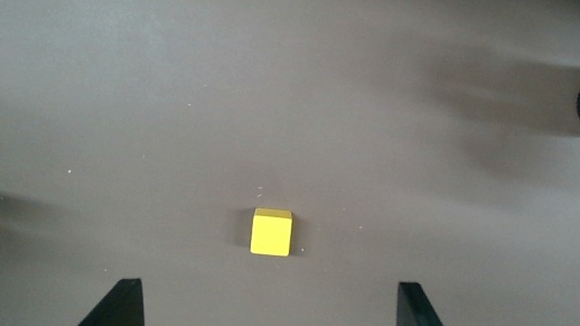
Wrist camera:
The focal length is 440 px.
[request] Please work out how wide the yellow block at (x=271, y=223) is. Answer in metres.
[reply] 0.049
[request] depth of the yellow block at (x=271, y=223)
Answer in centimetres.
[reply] 55.3
